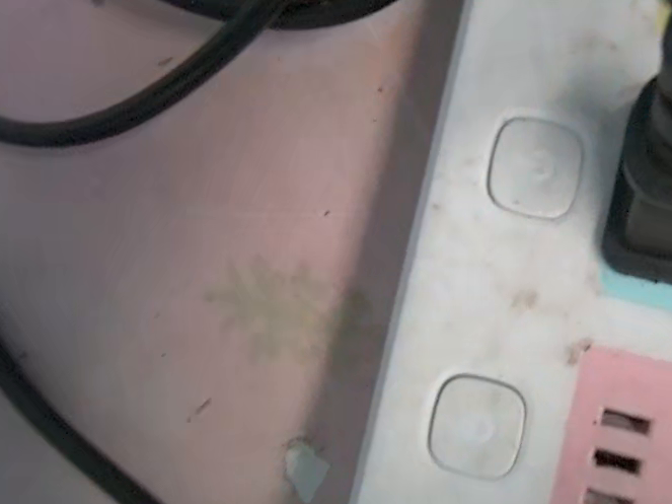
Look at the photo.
Query: Calculate the distance from the spot at pixel x=128, y=270 to the spot at pixel x=561, y=207. Give it in centimetres. Digits only.
Result: 9.5
Query: Can you tell if the pink socket at x=662, y=473 is more than 20cm away from the camera? Reply YES or NO.
Result: NO.
Query: Is the spot at pixel x=91, y=199 out past 40cm from the camera? Reply YES or NO.
Result: NO.
Query: Tell me whether the spot at pixel x=561, y=207 is closer to the camera than the spot at pixel x=128, y=270. Reply YES or NO.
Result: YES.
